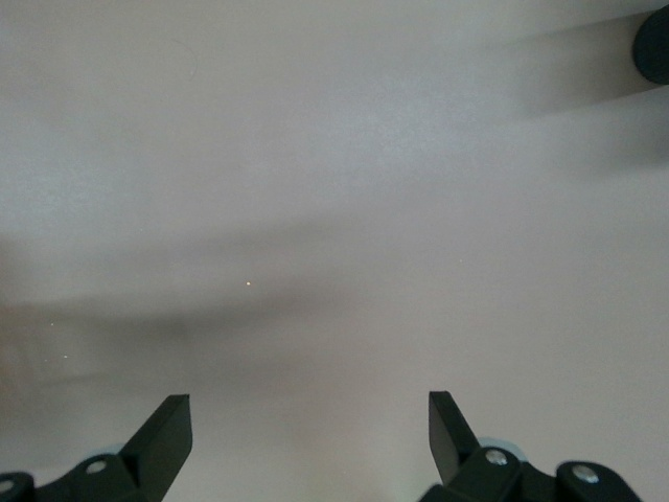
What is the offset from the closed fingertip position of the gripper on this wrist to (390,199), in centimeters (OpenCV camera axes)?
(8.6, -13.5, 40.7)

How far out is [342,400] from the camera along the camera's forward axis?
629 millimetres

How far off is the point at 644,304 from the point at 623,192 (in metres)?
0.172

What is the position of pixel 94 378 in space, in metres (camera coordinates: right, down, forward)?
(-0.381, 0.197, 0.630)

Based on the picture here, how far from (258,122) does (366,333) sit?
0.339 metres

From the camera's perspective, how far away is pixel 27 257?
0.595m

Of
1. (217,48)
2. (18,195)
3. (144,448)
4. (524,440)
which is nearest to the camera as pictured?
(144,448)

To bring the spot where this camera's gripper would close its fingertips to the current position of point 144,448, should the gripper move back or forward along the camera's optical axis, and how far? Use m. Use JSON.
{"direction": "back", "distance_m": 0.048}

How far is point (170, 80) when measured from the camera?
1.790 ft

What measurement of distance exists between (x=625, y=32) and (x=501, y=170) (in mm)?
232

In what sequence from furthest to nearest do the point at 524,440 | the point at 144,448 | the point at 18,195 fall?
1. the point at 524,440
2. the point at 18,195
3. the point at 144,448

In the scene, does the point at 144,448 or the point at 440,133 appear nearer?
the point at 144,448

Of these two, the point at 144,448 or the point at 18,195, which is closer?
the point at 144,448

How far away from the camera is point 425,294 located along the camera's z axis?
0.595m

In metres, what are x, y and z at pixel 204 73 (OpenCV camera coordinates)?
(-0.180, -0.242, 0.543)

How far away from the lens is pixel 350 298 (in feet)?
1.963

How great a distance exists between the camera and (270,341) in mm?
613

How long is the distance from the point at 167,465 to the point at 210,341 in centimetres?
50.7

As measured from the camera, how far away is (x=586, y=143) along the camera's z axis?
552 mm

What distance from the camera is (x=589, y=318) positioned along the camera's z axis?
0.597 m

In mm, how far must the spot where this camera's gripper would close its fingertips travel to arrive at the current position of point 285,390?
494

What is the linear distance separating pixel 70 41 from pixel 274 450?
2.179ft

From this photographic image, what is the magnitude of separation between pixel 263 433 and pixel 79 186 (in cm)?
46.3

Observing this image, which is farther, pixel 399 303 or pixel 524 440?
pixel 524 440

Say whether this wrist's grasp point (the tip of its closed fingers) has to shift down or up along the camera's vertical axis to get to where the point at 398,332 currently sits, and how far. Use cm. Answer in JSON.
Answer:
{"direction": "down", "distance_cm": 5.9}

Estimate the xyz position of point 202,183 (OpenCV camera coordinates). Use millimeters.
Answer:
(-191, -98, 571)

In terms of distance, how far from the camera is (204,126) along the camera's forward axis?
0.556 metres
